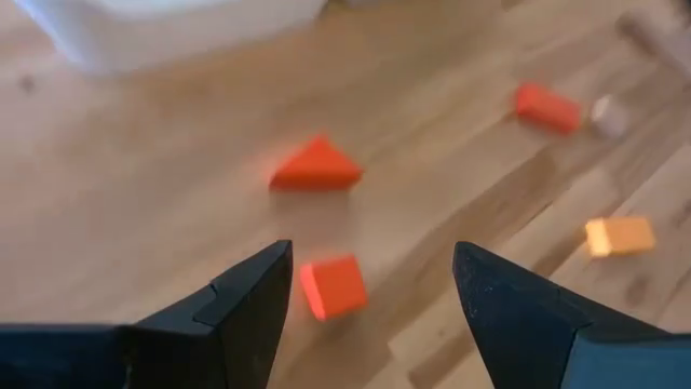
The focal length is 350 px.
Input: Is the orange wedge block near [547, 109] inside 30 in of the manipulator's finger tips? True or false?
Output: True
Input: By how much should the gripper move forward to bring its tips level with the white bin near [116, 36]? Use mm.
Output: Close to 106 mm.
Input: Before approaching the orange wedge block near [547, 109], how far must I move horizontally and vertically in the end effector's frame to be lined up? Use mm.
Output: It's 169 mm right and 23 mm up in the gripper's frame.
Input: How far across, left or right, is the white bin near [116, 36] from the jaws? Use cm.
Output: Best guess: 13.4 cm left.
